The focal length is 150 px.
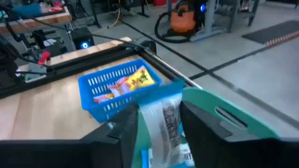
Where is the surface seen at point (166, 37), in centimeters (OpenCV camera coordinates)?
(32.1, -82.8, 273.0)

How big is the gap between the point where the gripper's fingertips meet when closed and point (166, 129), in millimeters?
15

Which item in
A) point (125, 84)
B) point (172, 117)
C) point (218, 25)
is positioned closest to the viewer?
point (172, 117)

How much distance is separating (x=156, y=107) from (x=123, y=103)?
0.189 meters

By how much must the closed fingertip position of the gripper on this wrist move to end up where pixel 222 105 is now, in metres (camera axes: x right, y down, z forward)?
(0.092, 0.012, 0.101)

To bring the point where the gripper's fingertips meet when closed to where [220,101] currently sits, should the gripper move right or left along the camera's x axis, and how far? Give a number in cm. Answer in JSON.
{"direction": "right", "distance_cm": 9.0}

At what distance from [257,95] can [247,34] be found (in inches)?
63.63

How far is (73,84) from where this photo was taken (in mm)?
411

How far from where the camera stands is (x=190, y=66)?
199.7cm

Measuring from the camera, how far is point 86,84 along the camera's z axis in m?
0.336

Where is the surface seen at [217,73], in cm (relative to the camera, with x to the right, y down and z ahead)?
(83.6, -11.7, 183.2)

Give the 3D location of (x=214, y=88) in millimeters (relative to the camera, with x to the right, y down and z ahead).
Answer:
(705, 56, 1621)

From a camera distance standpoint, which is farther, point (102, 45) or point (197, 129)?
point (102, 45)

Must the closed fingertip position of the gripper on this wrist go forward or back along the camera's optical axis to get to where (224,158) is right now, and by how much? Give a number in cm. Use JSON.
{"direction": "back", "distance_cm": 5.0}

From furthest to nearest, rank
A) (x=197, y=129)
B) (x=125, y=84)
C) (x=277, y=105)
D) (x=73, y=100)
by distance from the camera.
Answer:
(x=277, y=105) > (x=73, y=100) > (x=125, y=84) > (x=197, y=129)

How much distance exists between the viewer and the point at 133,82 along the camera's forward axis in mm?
308

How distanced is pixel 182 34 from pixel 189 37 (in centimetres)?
14.9

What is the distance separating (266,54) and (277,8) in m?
2.571

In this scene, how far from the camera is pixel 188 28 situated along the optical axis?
2.673 m

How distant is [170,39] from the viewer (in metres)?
2.633

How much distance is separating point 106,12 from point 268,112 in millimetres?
4281

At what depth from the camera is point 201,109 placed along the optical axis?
9.0 cm

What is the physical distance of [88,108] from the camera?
9.95 inches

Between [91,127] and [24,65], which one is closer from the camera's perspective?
[91,127]

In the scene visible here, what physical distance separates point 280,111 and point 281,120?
115 millimetres

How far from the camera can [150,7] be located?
14.400 ft

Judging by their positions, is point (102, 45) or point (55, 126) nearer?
point (55, 126)
